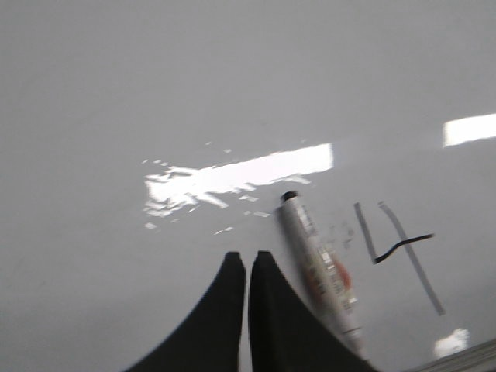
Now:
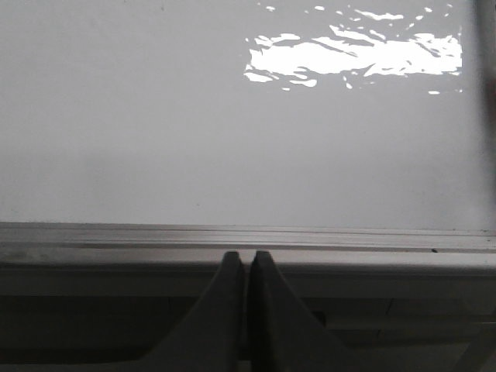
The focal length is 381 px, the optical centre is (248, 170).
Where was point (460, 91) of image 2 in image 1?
hidden
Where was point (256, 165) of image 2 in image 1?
out of view
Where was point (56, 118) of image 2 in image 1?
out of view
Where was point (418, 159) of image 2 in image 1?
hidden
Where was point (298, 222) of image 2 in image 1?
out of view
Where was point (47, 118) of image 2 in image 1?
out of view
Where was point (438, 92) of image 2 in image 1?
hidden
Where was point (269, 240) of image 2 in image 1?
out of view
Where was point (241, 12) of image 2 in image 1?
[105, 272]
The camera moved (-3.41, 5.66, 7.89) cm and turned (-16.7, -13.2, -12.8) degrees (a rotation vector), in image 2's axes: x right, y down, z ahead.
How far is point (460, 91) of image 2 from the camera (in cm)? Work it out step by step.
In image 1: hidden, so can't triangulate
Depth by eye ≈ 19.8 cm
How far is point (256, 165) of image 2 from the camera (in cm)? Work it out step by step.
In image 1: out of view, so can't triangulate
Depth by eye ≈ 18.8 cm
